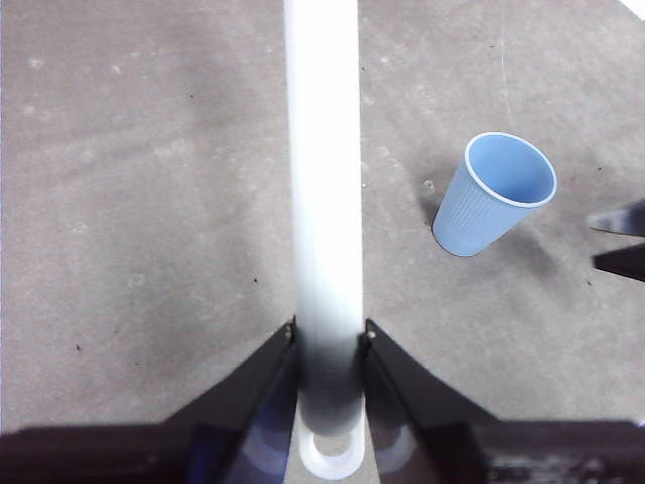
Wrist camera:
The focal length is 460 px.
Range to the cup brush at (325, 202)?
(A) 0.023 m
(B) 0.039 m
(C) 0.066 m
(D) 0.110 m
D

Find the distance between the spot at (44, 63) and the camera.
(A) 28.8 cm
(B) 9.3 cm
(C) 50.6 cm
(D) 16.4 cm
C

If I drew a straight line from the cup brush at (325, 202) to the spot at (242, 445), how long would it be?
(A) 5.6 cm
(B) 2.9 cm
A

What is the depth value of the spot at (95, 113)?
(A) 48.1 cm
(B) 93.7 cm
A

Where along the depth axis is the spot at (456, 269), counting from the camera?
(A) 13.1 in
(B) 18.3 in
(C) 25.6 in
B

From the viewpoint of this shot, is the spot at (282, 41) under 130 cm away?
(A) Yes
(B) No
A

